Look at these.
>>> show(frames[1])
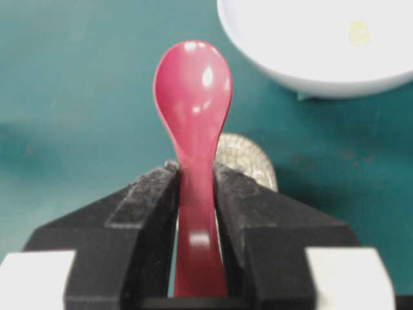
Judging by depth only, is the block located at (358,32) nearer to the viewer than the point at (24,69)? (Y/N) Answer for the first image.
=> Y
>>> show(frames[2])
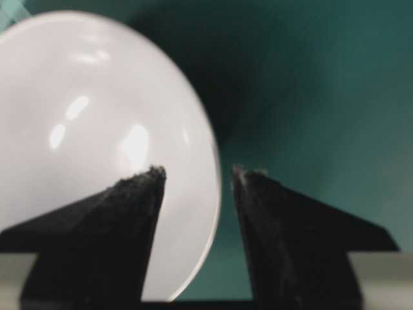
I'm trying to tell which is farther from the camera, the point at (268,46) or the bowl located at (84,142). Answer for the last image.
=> bowl located at (84,142)
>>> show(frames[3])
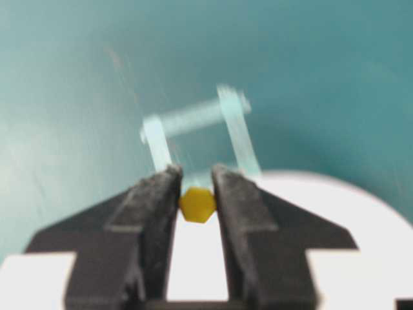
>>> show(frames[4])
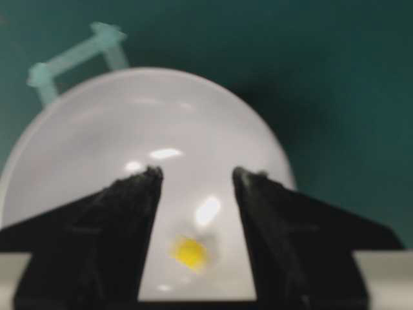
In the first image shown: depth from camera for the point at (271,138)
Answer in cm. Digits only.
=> 28.9
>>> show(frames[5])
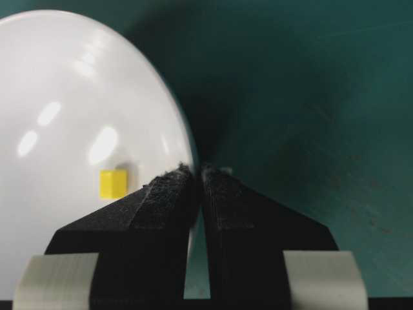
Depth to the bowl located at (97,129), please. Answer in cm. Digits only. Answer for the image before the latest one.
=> 25.1
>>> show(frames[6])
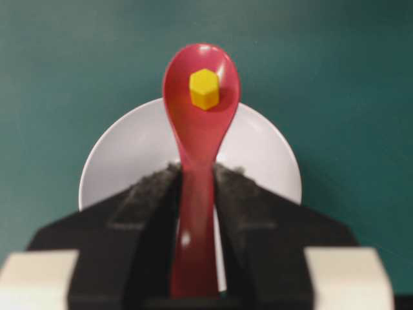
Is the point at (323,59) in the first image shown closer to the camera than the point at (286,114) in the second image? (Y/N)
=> N
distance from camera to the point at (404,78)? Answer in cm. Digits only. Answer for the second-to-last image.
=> 19.9
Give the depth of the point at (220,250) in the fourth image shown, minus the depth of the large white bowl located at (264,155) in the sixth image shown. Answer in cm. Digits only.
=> -5.6
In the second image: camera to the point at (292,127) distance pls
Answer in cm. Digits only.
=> 23.9
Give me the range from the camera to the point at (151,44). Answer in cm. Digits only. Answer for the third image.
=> 28.5
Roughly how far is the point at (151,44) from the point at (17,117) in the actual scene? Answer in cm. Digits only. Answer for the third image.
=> 10.7
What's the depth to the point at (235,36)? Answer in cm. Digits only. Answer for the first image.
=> 24.8
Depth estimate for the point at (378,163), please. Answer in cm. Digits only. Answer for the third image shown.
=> 25.6
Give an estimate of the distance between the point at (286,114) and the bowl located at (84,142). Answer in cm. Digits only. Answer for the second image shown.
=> 13.2
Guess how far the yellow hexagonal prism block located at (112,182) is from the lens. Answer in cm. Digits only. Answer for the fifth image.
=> 21.7
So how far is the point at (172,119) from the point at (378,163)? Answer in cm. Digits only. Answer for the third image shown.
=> 13.3
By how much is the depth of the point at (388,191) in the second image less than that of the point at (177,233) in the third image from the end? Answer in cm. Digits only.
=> 4.3
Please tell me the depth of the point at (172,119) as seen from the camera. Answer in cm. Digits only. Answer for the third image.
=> 27.9
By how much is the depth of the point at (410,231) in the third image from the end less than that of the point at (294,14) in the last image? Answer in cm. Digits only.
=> 21.8
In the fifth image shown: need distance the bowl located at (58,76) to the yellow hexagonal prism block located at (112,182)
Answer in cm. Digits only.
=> 6.0
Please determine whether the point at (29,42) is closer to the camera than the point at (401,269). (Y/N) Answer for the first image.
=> N
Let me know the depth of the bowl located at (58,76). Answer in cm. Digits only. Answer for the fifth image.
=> 21.4
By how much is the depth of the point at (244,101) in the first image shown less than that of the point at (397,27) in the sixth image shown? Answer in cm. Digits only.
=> 13.8
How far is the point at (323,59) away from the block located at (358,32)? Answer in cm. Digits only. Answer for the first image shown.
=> 2.9
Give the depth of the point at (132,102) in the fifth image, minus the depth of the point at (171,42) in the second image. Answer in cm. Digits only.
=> -4.8
